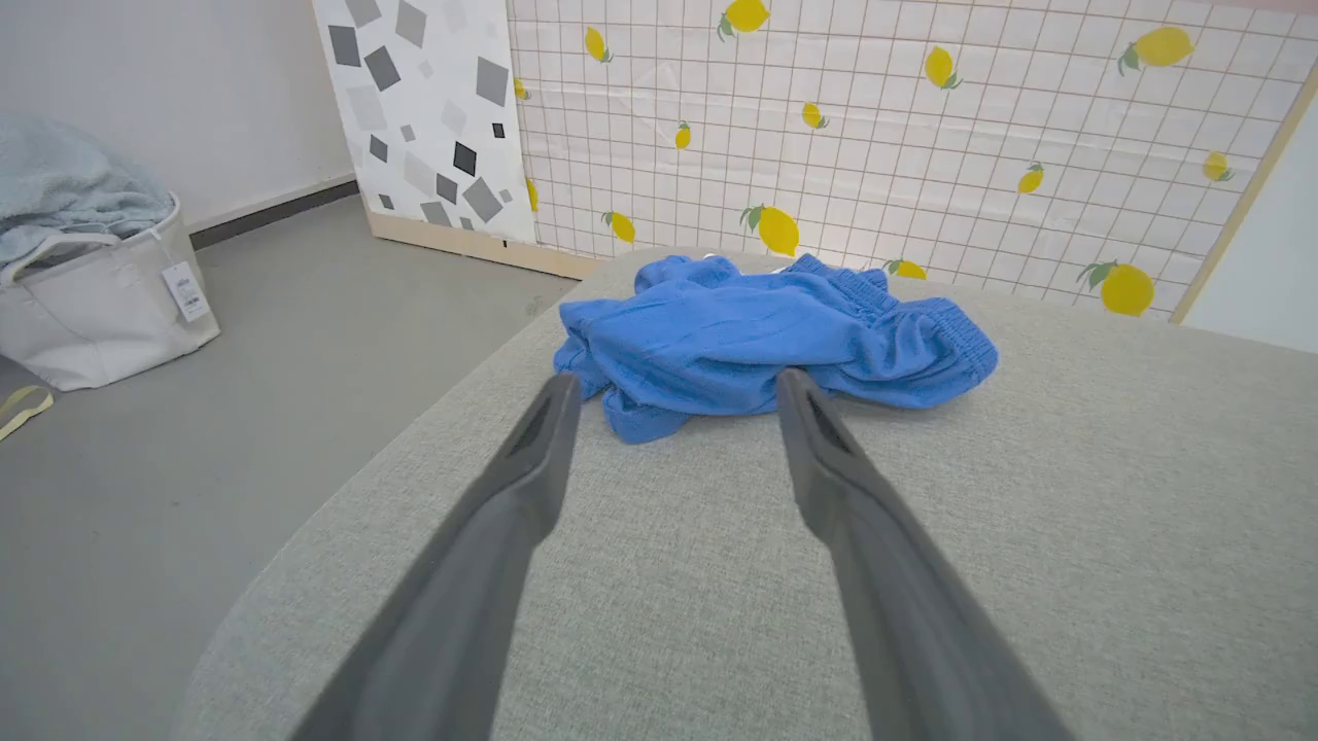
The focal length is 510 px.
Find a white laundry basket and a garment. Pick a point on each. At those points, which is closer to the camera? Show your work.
White laundry basket: at (94, 288), depth ≈ 85.3 cm
Garment: at (762, 339), depth ≈ 27.5 cm
Comparison: 27.5 < 85.3
Answer: garment
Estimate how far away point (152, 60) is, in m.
1.20
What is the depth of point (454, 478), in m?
0.27
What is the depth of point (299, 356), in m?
1.00
